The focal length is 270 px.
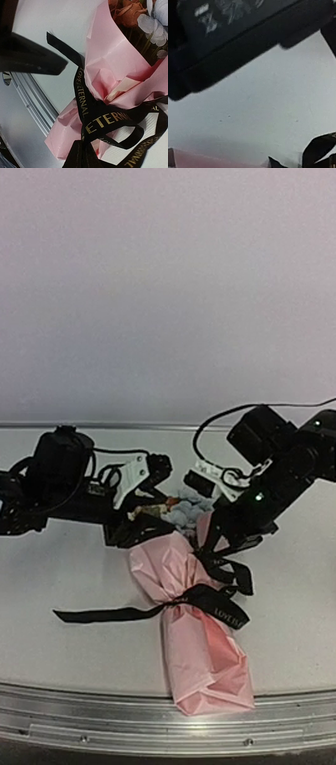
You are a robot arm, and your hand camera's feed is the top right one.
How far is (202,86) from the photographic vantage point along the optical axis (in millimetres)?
60

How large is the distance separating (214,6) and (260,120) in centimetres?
29.9

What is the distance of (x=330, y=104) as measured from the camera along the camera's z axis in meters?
0.354

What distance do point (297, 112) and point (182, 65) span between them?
307mm

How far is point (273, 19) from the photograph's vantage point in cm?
5.9

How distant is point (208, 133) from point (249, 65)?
0.137 meters

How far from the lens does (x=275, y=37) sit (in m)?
0.061

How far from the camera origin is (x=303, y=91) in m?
0.375

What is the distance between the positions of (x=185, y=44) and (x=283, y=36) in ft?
0.076

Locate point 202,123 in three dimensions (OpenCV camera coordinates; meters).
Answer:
(-0.067, 0.054, 0.353)

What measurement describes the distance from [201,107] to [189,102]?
2.3cm

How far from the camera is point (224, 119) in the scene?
355mm

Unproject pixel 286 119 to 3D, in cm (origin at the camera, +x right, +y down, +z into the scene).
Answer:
(4.5, 4.6, 34.4)

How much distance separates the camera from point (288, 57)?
42.9cm

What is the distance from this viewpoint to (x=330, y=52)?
430mm

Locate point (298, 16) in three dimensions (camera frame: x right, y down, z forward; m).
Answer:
(0.011, -0.016, 0.062)

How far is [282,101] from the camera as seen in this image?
1.200 feet

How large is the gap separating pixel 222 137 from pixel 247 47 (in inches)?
11.35
